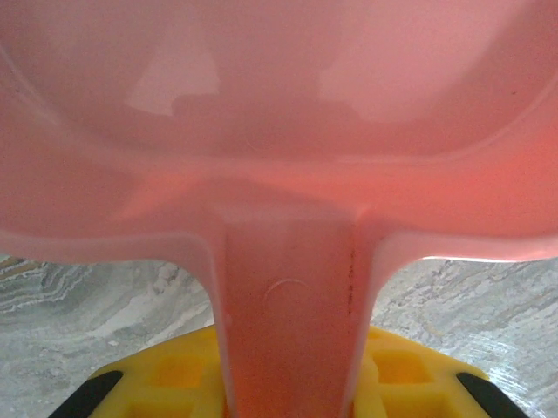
The picture puts the spot at pixel (x=506, y=374) at a depth of 14.7 cm.
The distance from the camera to the spot at pixel (x=236, y=90) comes out to 7.4 cm.
The camera is separated from the spot at pixel (x=183, y=110) by 7.5 cm.
